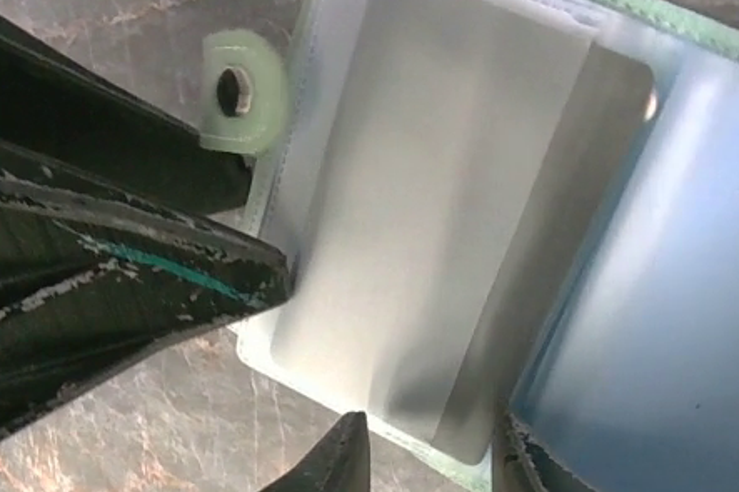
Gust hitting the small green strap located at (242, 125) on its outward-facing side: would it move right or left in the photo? right
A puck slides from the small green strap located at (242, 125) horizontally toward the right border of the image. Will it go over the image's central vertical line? yes
